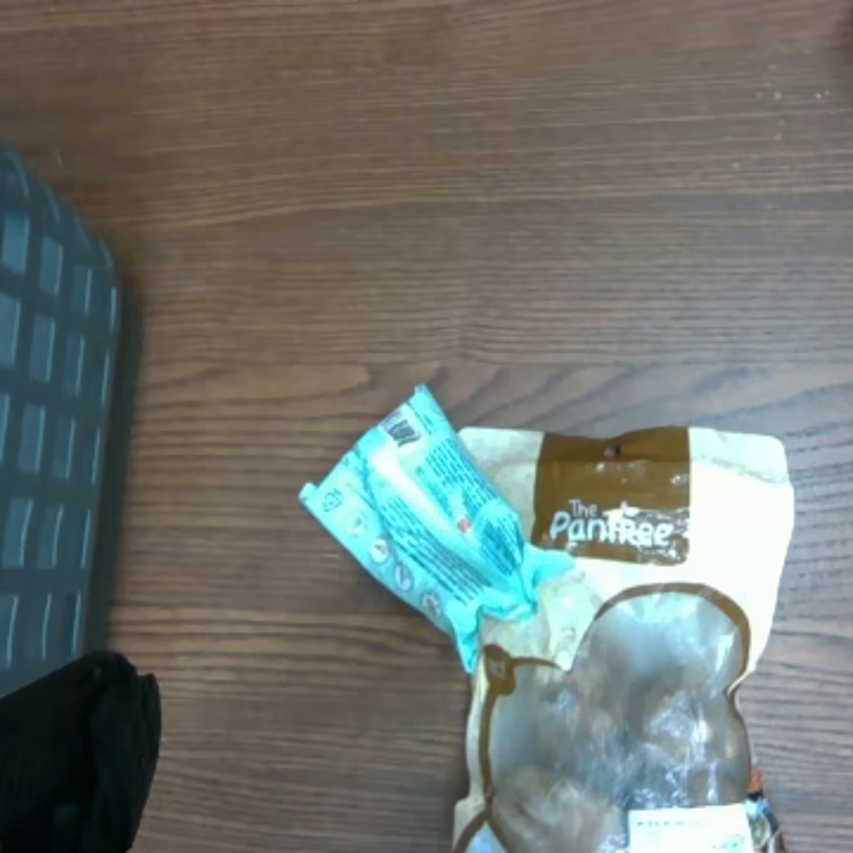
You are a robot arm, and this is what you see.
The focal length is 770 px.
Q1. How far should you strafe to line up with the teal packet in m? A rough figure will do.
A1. Left by 0.05 meters

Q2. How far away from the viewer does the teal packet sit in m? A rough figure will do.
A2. 0.33 meters

